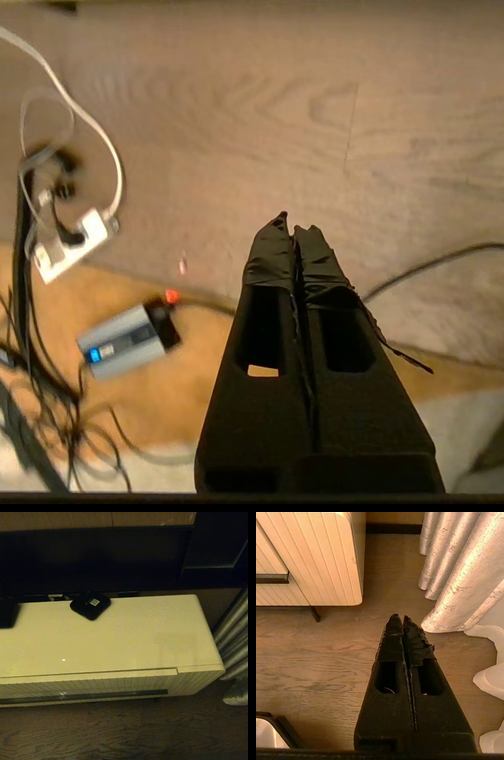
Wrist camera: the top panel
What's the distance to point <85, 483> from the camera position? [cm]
About 111 centimetres.

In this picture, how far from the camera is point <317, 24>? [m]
About 0.67 metres.

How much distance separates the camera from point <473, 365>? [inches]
About 26 inches.

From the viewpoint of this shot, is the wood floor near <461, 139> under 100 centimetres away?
Yes.

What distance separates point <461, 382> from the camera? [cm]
About 67 centimetres.

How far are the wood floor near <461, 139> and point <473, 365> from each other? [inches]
About 13 inches.

